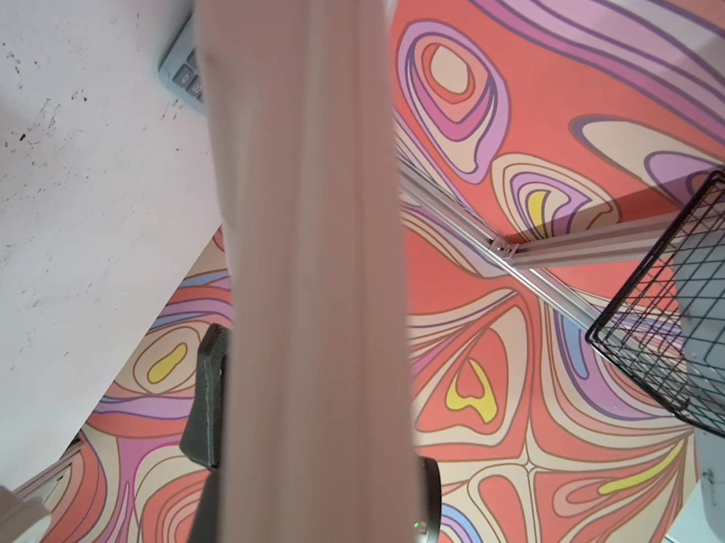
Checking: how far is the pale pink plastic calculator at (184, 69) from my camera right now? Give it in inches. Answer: 10
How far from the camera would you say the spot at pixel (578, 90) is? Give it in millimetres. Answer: 393
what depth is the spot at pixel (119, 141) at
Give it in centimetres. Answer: 27
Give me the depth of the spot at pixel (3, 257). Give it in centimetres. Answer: 22
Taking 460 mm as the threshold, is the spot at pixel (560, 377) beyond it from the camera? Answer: yes
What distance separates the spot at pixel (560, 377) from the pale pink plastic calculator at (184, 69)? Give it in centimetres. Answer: 75
